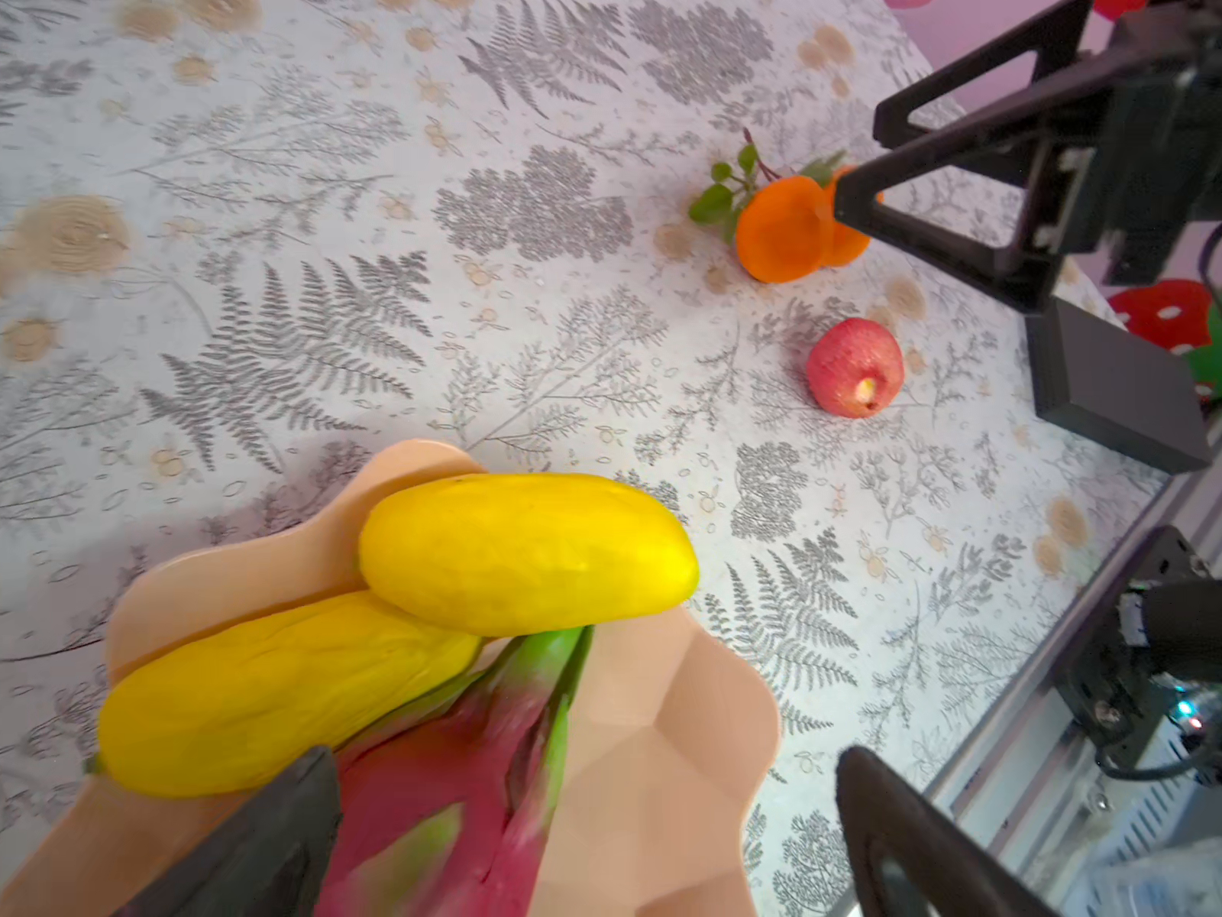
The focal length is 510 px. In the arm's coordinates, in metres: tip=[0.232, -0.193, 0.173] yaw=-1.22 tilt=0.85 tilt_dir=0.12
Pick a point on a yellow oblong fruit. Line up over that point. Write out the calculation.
Yellow oblong fruit: pixel (503, 555)
Going straight down, the gripper lands at: (518, 728)
Error right in the image ≈ -0.011 m
Error up in the image ≈ 0.052 m
Image right, in the arm's axes = (cos(yaw), sin(yaw)) = (cos(-1.22), sin(-1.22)) = (0.344, -0.939)
Image up, in the arm's axes = (-sin(yaw), cos(yaw)) = (0.939, 0.344)
Move = error right · image right + error up · image up = -0.011 · (0.344, -0.939) + 0.052 · (0.939, 0.344) = (0.045, 0.028) m
Goal = tip + move = (0.232, -0.193) + (0.045, 0.028) = (0.277, -0.165) m
Distance to move = √(0.045² + 0.028²) = 0.053 m
Lined up before the move (within 0.02 m)? 0.053 ≥ 0.02, so no
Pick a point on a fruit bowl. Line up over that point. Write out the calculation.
Fruit bowl: pixel (677, 724)
Going straight down, the gripper lands at: (518, 728)
Error right in the image ≈ 0.076 m
Error up in the image ≈ -0.003 m
Image right, in the arm's axes = (cos(yaw), sin(yaw)) = (cos(-1.22), sin(-1.22)) = (0.344, -0.939)
Image up, in the arm's axes = (-sin(yaw), cos(yaw)) = (0.939, 0.344)
Move = error right · image right + error up · image up = 0.076 · (0.344, -0.939) + (-0.003) · (0.939, 0.344) = (0.023, -0.072) m
Goal = tip + move = (0.232, -0.193) + (0.023, -0.072) = (0.255, -0.265) m
Distance to move = √(0.023² + (-0.072)²) = 0.076 m
Lined up before the move (within 0.02 m)? 0.076 ≥ 0.02, so no
